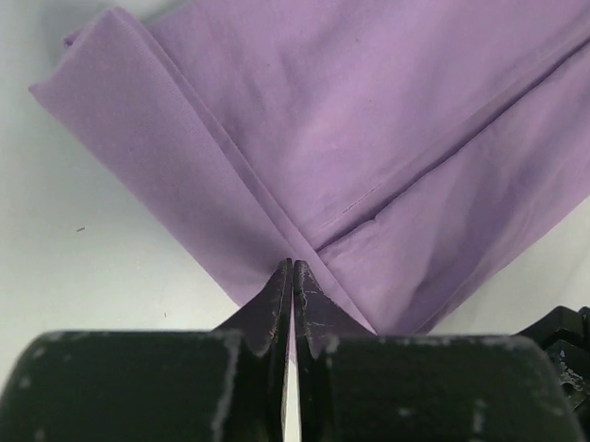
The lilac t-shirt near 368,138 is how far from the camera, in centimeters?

approx. 18.1 centimeters

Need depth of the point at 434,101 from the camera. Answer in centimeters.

approx. 18.9 centimeters

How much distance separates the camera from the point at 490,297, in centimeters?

approx. 26.7 centimeters

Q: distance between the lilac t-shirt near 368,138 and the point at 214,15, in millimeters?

approx. 88 millimeters

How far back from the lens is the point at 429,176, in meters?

approx. 0.202 meters

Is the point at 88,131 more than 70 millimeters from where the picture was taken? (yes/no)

yes

